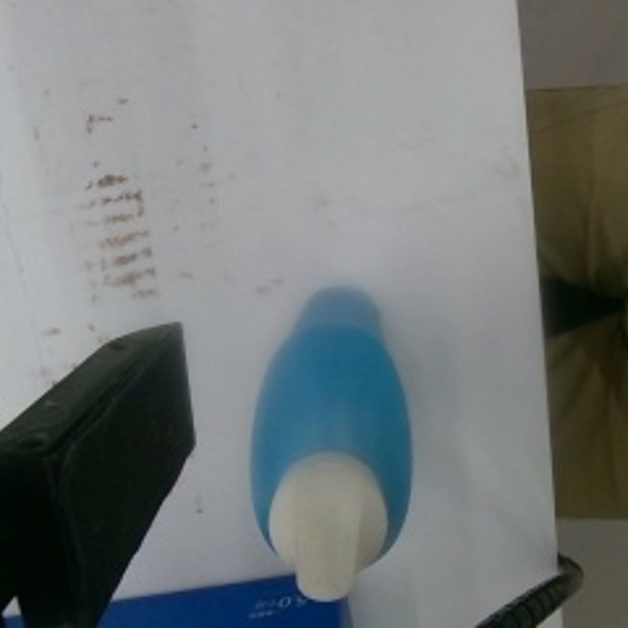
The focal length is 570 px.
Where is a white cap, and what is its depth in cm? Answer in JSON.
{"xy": [331, 522], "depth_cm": 14.3}
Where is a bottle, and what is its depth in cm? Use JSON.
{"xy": [331, 438], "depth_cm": 16.4}
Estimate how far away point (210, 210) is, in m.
0.32
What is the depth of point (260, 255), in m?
0.33
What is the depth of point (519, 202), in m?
0.33
